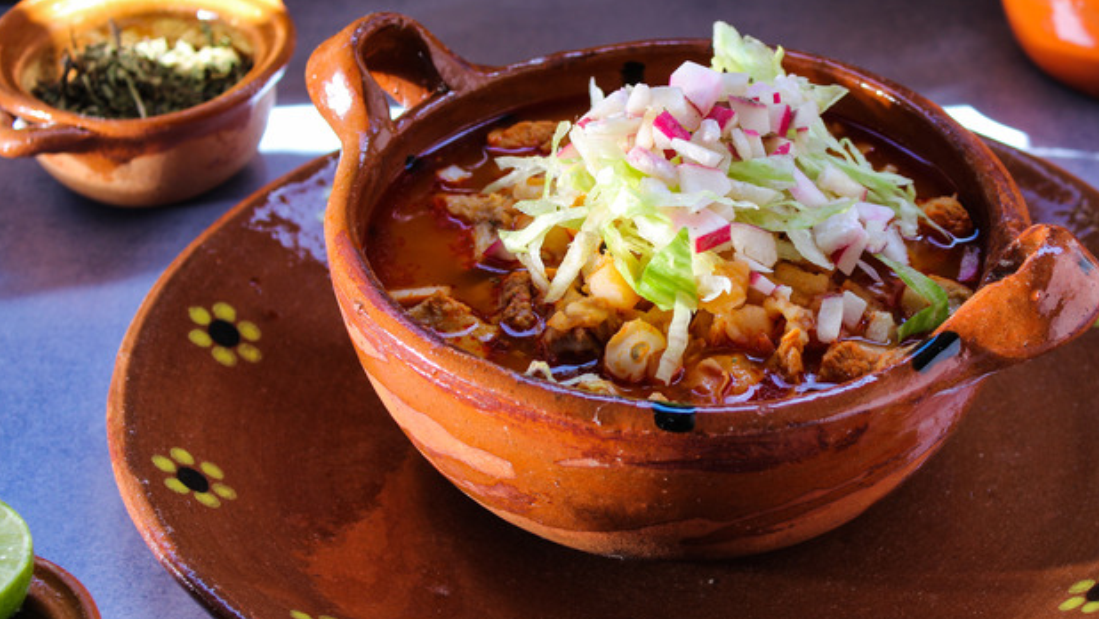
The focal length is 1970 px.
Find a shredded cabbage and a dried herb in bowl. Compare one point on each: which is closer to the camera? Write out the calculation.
Shredded cabbage: at (710, 185), depth: about 45.7 cm
Dried herb in bowl: at (143, 75), depth: about 63.1 cm
Depths: 45.7 < 63.1
Closer to the camera: shredded cabbage
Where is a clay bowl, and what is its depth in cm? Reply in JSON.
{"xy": [648, 442], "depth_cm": 40.5}
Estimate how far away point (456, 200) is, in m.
0.496
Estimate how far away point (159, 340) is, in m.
0.495
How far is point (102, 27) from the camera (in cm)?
64.3
